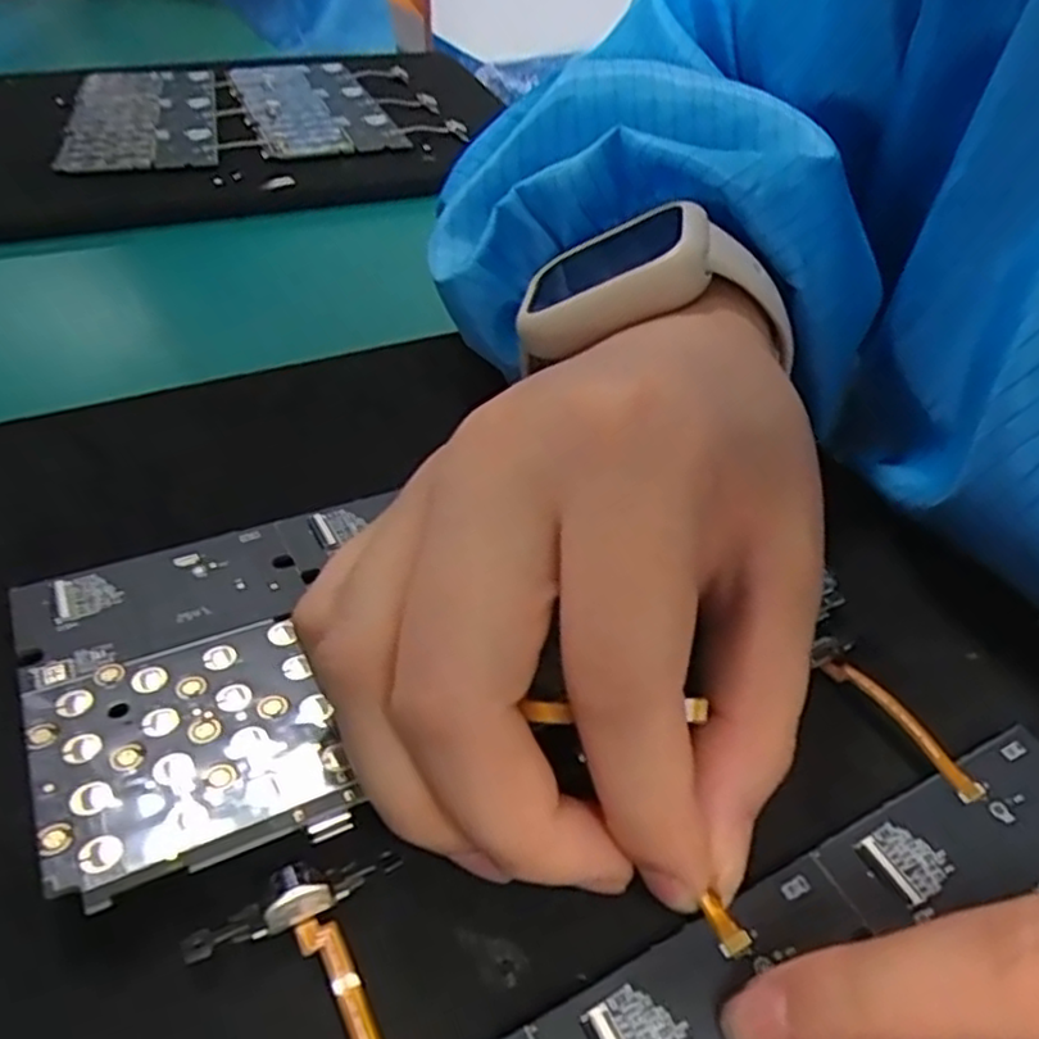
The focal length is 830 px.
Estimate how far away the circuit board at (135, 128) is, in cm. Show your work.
Endpoints: (52, 163), (219, 157)
Real span: about 9.9 cm
Span in pixels = sqrt((219 - 52)^2 + (163 - 157)^2) = 167 px
Depth = focal length * real span / span in pixels = 830 * 9.9 / 167 = 49.2 cm
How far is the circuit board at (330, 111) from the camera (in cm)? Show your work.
Endpoints: (228, 72), (412, 146)
Real span: about 12.4 cm
Span in pixels = sqrt((412 - 228)^2 + (146 - 72)^2) = 198 px
Depth = focal length * real span / span in pixels = 830 * 12.4 / 198 = 52.0 cm
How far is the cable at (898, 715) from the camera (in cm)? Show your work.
Endpoints: (831, 658), (982, 799)
Real span: about 4.0 cm
Span in pixels = sqrt((982 - 831)^2 + (799 - 658)^2) = 207 px
Depth = focal length * real span / span in pixels = 830 * 4.0 / 207 = 16.0 cm
